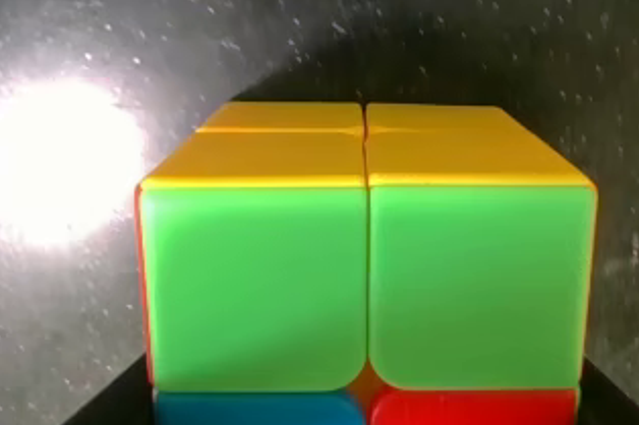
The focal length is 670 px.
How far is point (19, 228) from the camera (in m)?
0.123
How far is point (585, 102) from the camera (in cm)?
12.1
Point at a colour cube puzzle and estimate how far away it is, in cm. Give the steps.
Position in the image: (367, 232)
Endpoints: (145, 309), (587, 309)
Apparent size = 587 - 145 = 442 px
Real size ~ 5.0 cm
Distance from the camera = focal length * real size / apparent size = 670 * 5.0 / 442 = 7.6 cm
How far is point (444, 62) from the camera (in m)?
0.118
